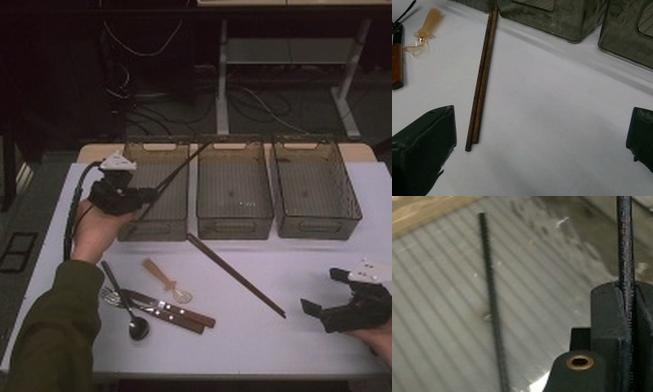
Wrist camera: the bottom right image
Next: point (649, 196) or point (612, 269), which is closer to the camera?
Point (612, 269) is closest.
How far off is the ribbed bin floor at (412, 334) from whoever took this picture?
0.243 meters or so.
Let me check the distance from point (595, 378) to point (468, 262).
That's roughly 0.220 meters.
Determine whether point (418, 210) is located at a distance greater than 0.2 meters from the camera. (Y/N)
Y
